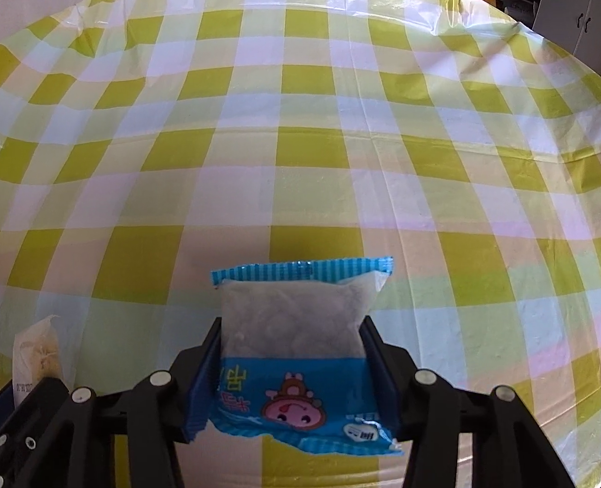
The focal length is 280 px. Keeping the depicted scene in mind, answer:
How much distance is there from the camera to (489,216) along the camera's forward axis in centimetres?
19.5

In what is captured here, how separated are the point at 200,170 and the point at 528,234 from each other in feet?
0.918

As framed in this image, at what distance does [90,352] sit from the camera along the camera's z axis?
123 mm

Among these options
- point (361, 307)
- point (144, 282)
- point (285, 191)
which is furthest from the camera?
point (285, 191)

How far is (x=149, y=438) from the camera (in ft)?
0.159

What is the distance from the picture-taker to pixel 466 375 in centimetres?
12.9

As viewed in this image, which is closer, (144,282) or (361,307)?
(361,307)

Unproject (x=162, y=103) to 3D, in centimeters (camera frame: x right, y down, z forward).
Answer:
(-14.8, -15.4, 25.5)

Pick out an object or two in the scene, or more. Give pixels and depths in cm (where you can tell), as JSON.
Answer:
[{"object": "blue snack packet", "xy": [293, 313], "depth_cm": 9.9}, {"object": "yellow-green checked plastic cloth", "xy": [295, 134], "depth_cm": 23.1}, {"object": "cookie packet", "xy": [40, 350]}]

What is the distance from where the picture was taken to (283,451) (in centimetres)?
10.8

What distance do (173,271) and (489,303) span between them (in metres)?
0.201

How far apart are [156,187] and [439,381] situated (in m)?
0.213

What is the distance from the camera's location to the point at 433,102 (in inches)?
10.55

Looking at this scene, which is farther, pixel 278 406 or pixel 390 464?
pixel 390 464

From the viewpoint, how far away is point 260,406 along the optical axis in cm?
7.9

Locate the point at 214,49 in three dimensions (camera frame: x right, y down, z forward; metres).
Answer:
(-0.104, -0.243, 0.281)

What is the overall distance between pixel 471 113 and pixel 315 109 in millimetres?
184

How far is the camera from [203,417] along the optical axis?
0.238 ft
